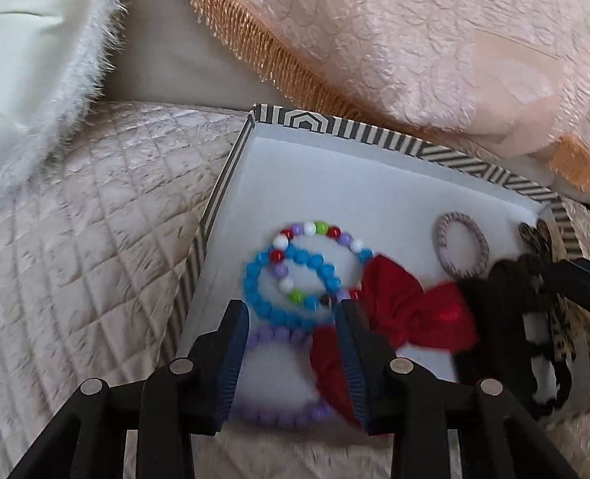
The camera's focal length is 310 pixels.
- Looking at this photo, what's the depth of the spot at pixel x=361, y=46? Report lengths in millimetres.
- It's about 185 millimetres away.
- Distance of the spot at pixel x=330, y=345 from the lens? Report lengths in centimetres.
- Looks like 14.8 centimetres.
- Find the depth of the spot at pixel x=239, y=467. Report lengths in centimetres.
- The spot at pixel x=239, y=467 sits about 13.1 centimetres away.
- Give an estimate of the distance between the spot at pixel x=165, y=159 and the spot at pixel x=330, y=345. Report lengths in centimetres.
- Best guess: 20.7 centimetres.
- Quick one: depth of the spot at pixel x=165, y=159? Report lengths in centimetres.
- Around 24.7 centimetres.
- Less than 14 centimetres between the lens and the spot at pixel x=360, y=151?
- No
